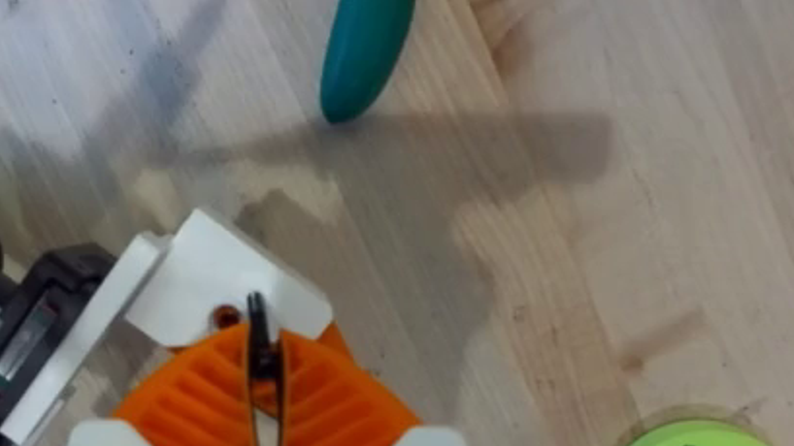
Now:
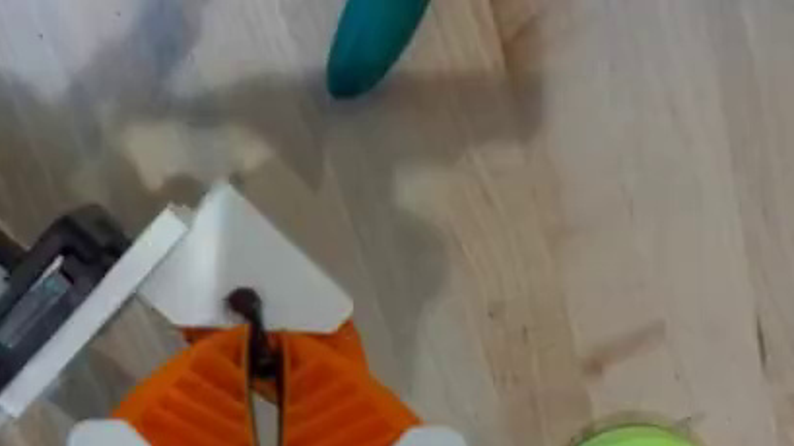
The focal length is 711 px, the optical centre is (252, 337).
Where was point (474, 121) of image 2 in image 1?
[473, 129]
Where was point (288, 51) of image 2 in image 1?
[283, 84]
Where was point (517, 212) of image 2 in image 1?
[529, 213]
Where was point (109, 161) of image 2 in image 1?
[127, 209]
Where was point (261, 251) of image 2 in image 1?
[236, 266]
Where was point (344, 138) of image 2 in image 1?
[346, 161]
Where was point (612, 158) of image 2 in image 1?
[620, 148]
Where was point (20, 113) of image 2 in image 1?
[42, 174]
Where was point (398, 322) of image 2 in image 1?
[423, 335]
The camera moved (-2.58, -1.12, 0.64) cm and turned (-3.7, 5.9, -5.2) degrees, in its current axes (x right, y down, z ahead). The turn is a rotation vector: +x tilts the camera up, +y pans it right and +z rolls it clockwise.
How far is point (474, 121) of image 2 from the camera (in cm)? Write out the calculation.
In image 1: (473, 129)
Lens distortion: small
With the camera's turn undone = (473, 129) rotated by (3.7, -5.9, 5.2) degrees = (418, 102)
Shift in x = 418 − 474 = -56 px
Pixels from centre = 418 − 252 = 166 px
Depth = (focal length × move right − pixels from centre × move ahead) / shift = (711 × (-2.58) − 166 × 0.64) / (-56) = (-1834.38 − 106.24) / (-56) = -1940.62 / (-56) = 34.7 cm
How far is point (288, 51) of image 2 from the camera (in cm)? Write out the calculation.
In image 1: (283, 84)
Lens distortion: small
With the camera's turn undone = (283, 84) rotated by (3.7, -5.9, 5.2) degrees = (235, 32)
Shift in x = 235 − 288 = -53 px
Pixels from centre = 235 − 252 = -17 px
Depth = (focal length × move right − pixels from centre × move ahead) / shift = (711 × (-2.58) − (-17) × 0.64) / (-53) = (-1834.38 − (-10.88)) / (-53) = -1823.5 / (-53) = 34.4 cm
